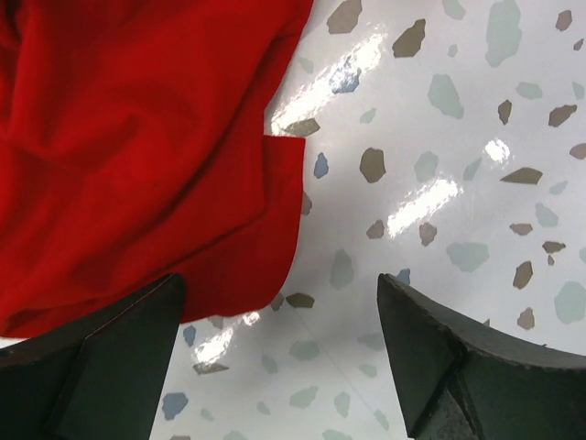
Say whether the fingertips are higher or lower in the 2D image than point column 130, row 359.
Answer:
In the 2D image, the fingertips appear higher than point column 130, row 359.
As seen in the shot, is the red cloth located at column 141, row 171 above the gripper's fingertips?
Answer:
Yes.
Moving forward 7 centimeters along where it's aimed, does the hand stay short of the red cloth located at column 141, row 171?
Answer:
no
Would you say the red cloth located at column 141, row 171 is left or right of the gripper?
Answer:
Should be left.
